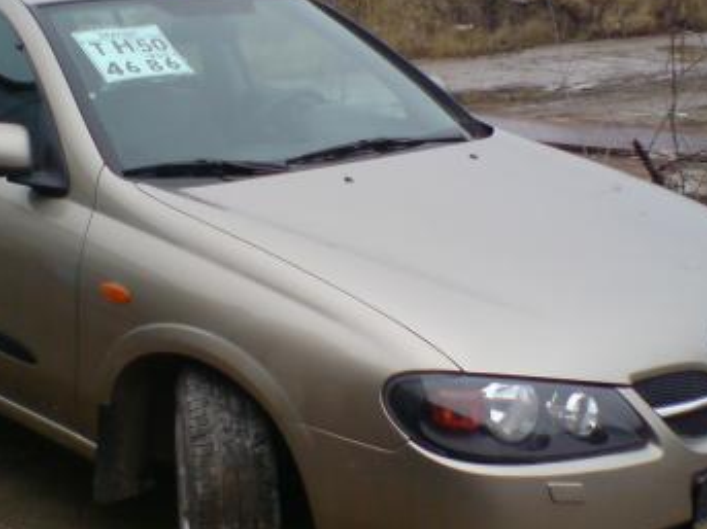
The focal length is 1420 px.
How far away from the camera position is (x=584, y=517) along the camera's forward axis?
9.97 ft

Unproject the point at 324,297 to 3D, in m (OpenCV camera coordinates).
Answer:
(-0.07, 0.07, 3.21)

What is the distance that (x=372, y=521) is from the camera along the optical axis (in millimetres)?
3103

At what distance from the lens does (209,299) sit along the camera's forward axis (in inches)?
133

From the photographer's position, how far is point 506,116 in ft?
38.4

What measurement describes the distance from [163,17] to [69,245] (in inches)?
37.2

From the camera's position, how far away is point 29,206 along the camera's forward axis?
12.8 ft

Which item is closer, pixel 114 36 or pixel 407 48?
pixel 114 36

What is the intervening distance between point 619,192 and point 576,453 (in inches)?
53.6

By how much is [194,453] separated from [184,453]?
0.05 metres

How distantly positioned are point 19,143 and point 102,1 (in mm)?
714

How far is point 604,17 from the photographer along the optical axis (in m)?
19.2

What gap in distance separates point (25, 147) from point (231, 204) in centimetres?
62

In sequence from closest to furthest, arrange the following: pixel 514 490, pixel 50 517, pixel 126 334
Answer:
pixel 514 490
pixel 126 334
pixel 50 517

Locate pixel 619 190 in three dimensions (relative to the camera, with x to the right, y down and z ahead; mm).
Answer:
(782, -219, 4245)

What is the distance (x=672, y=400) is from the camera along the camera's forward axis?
3.21 metres

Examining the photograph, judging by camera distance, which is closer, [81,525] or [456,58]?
[81,525]

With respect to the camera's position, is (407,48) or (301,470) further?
(407,48)

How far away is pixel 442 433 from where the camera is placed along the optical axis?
302 centimetres

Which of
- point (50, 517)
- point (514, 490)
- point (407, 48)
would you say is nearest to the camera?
point (514, 490)

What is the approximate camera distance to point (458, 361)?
3040 mm

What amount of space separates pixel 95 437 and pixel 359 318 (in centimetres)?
103

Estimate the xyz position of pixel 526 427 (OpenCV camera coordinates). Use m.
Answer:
(0.36, 0.34, 3.03)
